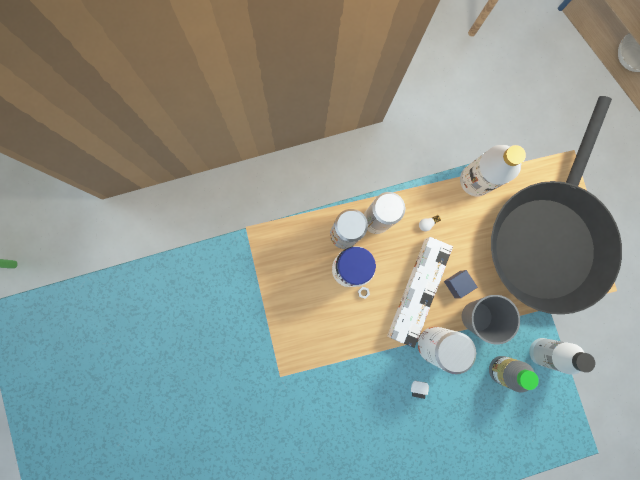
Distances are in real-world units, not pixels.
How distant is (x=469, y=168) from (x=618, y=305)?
1.164 metres

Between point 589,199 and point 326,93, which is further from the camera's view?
point 326,93

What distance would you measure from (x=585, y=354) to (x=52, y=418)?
0.896 m

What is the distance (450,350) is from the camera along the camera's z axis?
75.3cm

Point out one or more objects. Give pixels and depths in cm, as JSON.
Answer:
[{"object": "pan", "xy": [559, 238], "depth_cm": 90.0}, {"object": "can", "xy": [447, 349], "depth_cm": 75.3}]

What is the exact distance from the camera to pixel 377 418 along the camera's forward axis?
85.7 cm

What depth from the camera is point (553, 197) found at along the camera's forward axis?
0.900m

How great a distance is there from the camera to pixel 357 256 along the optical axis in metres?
0.763

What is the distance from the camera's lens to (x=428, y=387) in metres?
0.858

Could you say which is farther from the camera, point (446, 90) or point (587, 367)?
point (446, 90)

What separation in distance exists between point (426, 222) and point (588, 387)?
3.838 ft

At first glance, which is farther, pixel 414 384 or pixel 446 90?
pixel 446 90

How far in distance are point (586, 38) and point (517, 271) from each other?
4.360ft

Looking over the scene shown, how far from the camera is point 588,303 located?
2.794 feet

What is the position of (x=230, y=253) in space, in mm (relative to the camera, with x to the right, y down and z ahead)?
(-164, 25, 878)

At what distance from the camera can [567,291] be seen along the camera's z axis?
2.920 ft

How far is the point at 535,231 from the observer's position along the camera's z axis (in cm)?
90.0

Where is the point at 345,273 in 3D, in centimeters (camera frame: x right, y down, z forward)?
(4.0, 5.3, 75.9)
